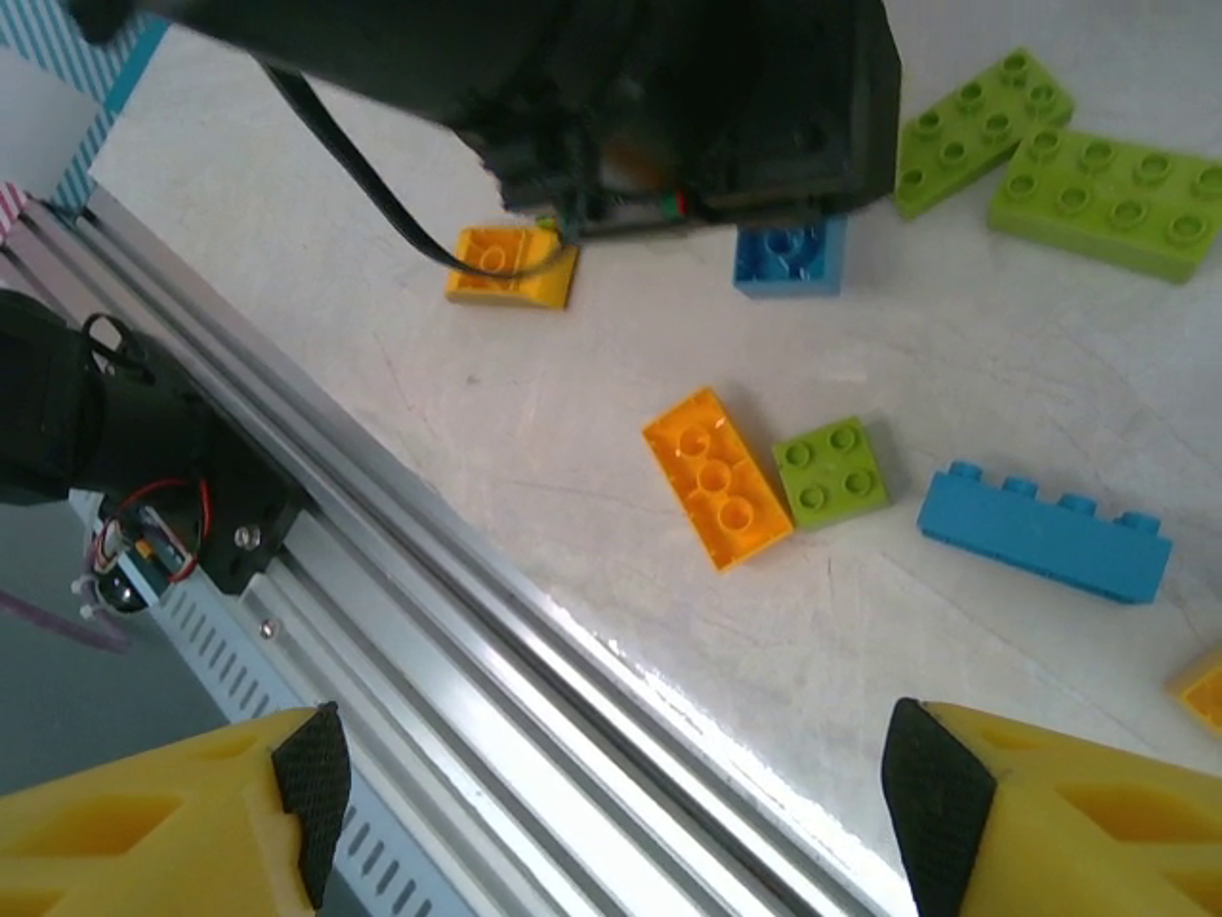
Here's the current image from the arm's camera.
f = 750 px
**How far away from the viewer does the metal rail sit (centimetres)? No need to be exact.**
33 centimeters.

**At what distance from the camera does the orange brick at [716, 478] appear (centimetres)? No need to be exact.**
28 centimeters.

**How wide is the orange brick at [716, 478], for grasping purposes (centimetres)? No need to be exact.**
3 centimeters.

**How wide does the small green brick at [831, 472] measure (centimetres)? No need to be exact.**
3 centimeters.

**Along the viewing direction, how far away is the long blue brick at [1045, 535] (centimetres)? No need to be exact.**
22 centimeters.

